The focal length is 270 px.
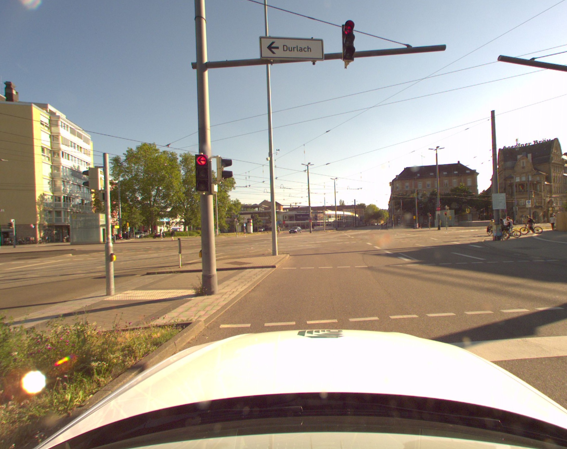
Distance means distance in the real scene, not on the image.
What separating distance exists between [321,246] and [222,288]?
13.8 m

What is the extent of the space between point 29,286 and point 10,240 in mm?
53190

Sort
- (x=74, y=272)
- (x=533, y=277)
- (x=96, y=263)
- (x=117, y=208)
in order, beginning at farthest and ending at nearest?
(x=117, y=208), (x=96, y=263), (x=74, y=272), (x=533, y=277)

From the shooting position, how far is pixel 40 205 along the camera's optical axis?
170 ft

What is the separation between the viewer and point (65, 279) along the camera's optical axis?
34.2 feet

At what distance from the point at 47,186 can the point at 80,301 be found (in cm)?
6014

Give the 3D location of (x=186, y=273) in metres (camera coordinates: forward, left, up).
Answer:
(10.25, 3.34, -1.69)

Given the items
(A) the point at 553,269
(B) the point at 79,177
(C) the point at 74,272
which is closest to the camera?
(A) the point at 553,269

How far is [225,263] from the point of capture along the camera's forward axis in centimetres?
1145

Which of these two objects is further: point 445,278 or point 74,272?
point 74,272

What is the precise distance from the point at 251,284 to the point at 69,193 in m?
64.8

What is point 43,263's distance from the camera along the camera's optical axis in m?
16.7

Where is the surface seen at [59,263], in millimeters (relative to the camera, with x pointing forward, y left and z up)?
(16343, 11799, -2057)

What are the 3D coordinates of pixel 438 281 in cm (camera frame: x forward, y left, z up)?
(702, -425, -153)

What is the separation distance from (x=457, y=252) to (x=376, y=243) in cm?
680

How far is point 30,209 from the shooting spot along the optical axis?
50.5 meters

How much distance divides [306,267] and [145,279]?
17.5 ft

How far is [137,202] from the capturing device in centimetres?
6455

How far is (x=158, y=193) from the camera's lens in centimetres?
6549

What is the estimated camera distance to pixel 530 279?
674 centimetres

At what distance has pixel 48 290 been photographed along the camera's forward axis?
865 centimetres

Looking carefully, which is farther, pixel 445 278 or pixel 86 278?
pixel 86 278

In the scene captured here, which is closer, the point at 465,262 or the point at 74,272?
the point at 465,262
